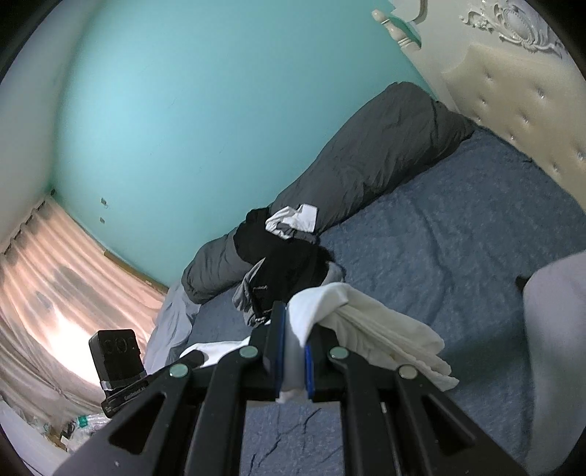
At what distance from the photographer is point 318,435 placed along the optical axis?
440mm

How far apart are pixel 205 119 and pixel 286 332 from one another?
46.08 inches

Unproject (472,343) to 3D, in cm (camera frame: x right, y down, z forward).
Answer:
(36.4, 18.5, 32.1)

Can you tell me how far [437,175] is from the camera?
623 mm

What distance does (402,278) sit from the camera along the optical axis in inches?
21.99

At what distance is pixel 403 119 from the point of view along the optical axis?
1.960 feet

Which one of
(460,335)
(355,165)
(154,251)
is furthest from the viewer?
(154,251)

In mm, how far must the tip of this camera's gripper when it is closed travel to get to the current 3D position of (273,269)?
700

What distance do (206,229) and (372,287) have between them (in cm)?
121.2

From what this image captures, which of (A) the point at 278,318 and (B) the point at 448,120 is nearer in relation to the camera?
(A) the point at 278,318

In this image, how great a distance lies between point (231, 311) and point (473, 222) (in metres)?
1.154

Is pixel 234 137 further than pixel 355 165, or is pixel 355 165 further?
pixel 234 137

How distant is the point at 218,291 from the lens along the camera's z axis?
1.381 meters

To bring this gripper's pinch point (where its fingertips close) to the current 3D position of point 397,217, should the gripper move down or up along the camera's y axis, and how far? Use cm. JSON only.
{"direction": "up", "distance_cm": 15.3}

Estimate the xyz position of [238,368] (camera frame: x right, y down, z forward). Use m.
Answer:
(-0.019, 0.041, 0.070)

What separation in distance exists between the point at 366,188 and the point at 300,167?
0.421 meters

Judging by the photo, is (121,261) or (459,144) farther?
(121,261)

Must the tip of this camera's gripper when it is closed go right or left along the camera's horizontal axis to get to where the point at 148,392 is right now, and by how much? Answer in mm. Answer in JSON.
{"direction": "left", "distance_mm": 50}

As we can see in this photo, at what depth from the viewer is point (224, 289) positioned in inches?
53.24

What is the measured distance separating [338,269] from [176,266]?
1642 mm

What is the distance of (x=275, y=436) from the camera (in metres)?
0.511

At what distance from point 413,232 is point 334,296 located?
61.1 centimetres

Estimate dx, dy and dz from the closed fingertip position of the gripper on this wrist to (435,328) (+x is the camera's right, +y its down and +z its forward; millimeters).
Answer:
(319, 134, 283)

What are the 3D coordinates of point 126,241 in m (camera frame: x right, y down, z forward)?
(-1.580, -0.098, 1.727)

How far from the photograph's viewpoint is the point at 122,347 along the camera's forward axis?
8.42 inches

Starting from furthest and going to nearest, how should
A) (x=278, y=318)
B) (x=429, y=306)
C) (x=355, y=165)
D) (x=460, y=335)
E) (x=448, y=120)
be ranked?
(x=355, y=165) → (x=448, y=120) → (x=429, y=306) → (x=460, y=335) → (x=278, y=318)

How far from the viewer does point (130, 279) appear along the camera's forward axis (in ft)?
6.366
